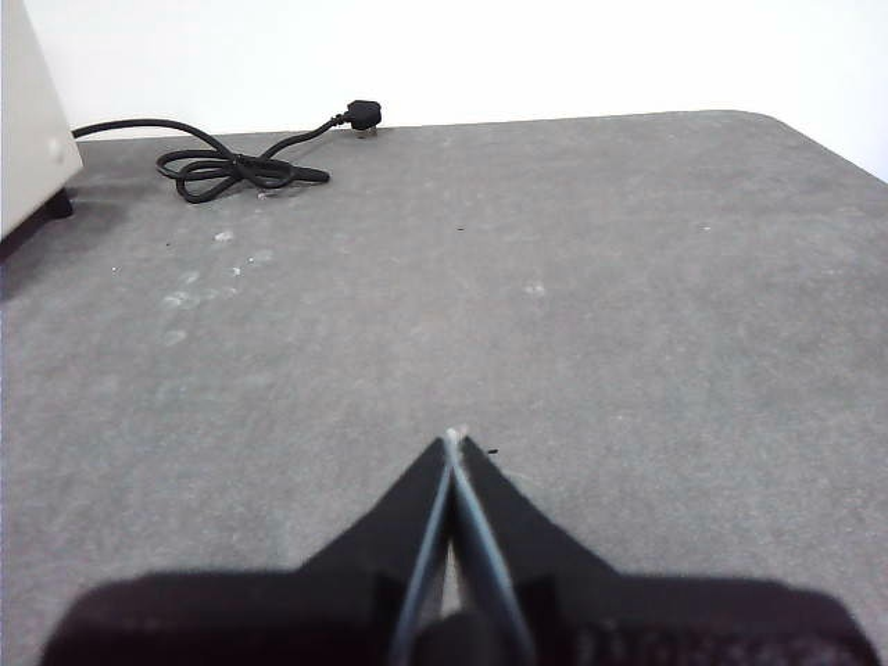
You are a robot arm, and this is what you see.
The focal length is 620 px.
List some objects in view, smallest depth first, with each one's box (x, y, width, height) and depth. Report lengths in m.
1. white appliance: [0, 0, 82, 237]; 0.476 m
2. black power cord: [72, 100, 310, 104]; 0.568 m

